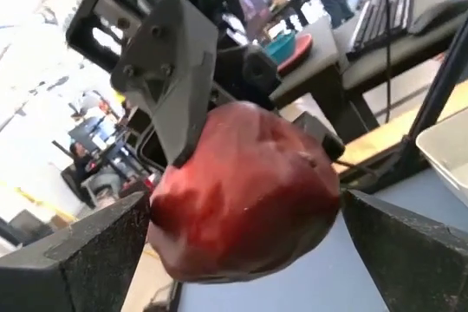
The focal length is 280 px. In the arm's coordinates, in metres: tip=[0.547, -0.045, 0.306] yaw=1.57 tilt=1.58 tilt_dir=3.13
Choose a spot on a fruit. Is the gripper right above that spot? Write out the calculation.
Fruit: at (243, 204)
Going straight down, the gripper lands at: (250, 207)
Gap right in the picture ≈ 0.005 m, ignoring height (the point only appears left of the landing spot because of the viewpoint)
Gap up in the picture ≈ -0.023 m
Picture right, in the arm's axes = (cos(yaw), sin(yaw)) = (cos(1.57), sin(1.57)) = (0.001, 1.000)
Picture up, in the arm's axes = (-sin(yaw), cos(yaw)) = (-1.000, 0.001)
Move = gap right × picture right + gap up × picture up = 0.005 × (0.001, 1.000) + (-0.023) × (-1.000, 0.001) = (0.023, 0.005) m
New position = tip + move = (0.547, -0.045) + (0.023, 0.005) = (0.570, -0.040) m
Length of the move = √(0.023² + 0.005²) = 0.024 m
Lined up (within 0.02 m)? 0.024 ≥ 0.02, so no
